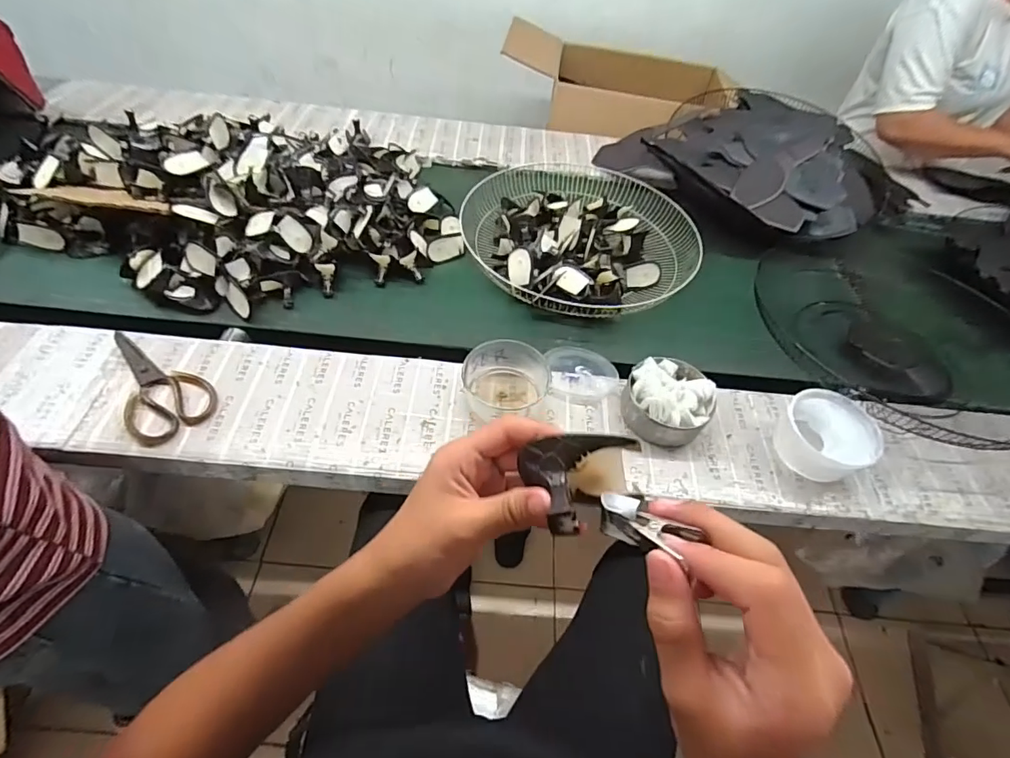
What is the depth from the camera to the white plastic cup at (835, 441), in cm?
66.0
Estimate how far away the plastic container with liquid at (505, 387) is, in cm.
67.4
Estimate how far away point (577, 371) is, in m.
0.730
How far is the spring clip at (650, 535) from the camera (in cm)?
23.3
